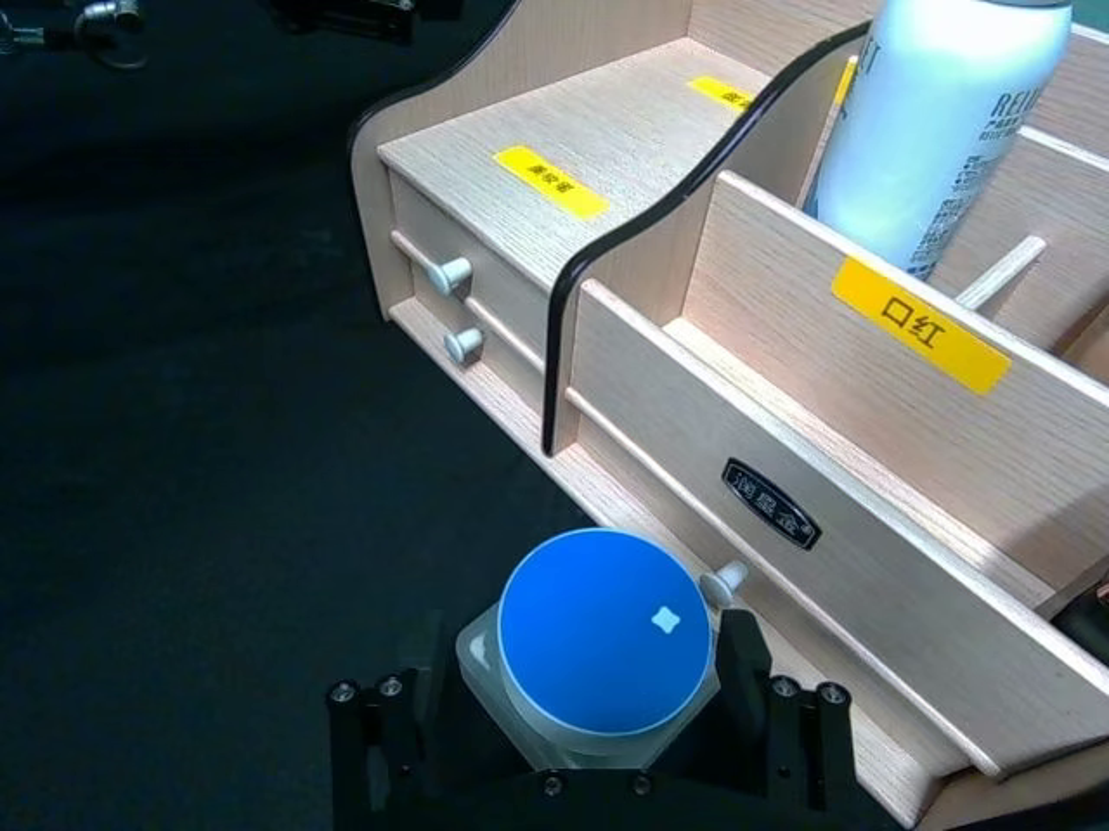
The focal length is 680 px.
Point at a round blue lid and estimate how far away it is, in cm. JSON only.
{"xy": [602, 618], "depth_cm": 16.9}
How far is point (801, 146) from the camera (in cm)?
23.5
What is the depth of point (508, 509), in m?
0.253
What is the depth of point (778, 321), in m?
0.219
